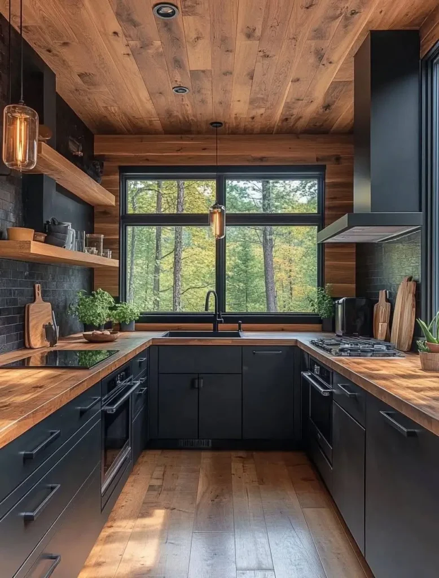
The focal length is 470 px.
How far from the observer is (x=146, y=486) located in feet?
9.73

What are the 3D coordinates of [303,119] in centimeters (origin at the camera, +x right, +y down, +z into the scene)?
(71, -142, 396)

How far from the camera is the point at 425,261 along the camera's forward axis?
2.81 metres

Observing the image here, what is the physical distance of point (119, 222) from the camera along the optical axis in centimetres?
439

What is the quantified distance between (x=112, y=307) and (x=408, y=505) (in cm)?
287

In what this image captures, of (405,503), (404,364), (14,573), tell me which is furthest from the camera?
(404,364)

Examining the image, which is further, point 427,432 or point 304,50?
point 304,50

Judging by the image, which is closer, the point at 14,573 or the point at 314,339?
the point at 14,573

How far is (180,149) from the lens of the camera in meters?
4.31

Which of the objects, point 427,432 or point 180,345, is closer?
point 427,432

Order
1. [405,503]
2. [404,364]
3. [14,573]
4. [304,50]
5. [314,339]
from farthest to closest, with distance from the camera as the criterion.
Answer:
[314,339] > [304,50] > [404,364] > [405,503] > [14,573]

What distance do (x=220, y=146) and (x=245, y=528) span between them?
314 cm

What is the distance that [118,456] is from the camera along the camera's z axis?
8.71 ft

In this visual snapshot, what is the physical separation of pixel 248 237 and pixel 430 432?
3.17 metres

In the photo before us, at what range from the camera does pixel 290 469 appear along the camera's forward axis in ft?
10.6

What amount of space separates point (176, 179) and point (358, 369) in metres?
2.86

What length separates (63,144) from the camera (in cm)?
351

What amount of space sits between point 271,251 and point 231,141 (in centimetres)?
107

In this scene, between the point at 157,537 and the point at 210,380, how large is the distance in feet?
4.43

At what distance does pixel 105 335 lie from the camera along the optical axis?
3.31m

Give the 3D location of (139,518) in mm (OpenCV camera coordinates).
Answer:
(-434, 1239, 2557)

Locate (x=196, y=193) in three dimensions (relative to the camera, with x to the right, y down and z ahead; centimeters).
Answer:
(-22, -89, 443)

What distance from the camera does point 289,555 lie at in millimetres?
2203
